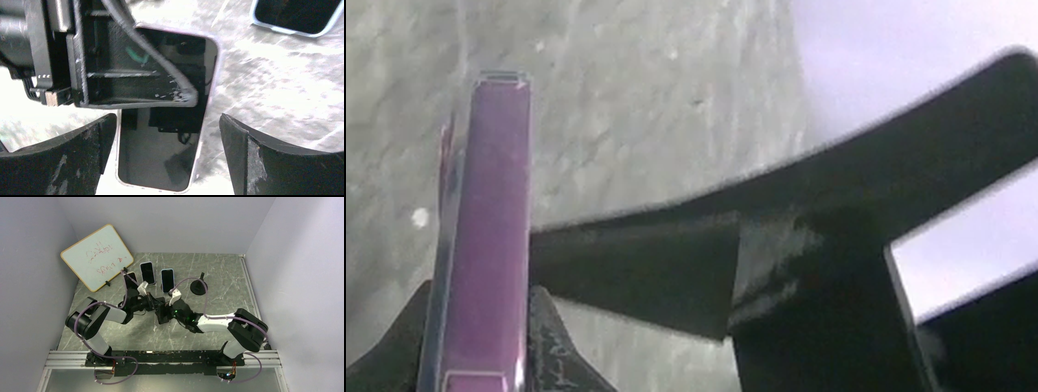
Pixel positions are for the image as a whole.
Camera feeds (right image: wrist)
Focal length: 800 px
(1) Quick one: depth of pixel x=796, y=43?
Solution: approx. 670 mm
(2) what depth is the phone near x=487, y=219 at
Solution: approx. 95 mm
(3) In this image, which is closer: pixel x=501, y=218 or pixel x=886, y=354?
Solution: pixel x=501, y=218
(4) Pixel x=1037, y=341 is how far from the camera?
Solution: approx. 185 mm
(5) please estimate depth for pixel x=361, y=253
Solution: approx. 204 mm
